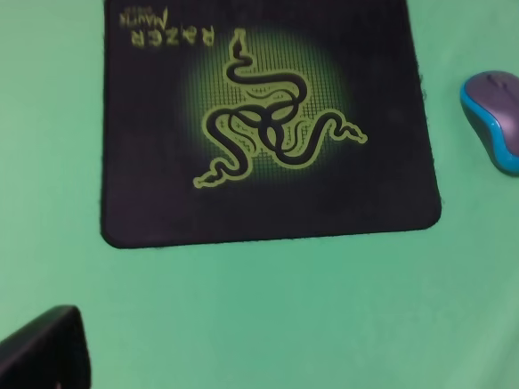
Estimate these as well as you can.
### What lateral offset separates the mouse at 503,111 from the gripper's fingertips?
It comes to 0.17 meters to the right.

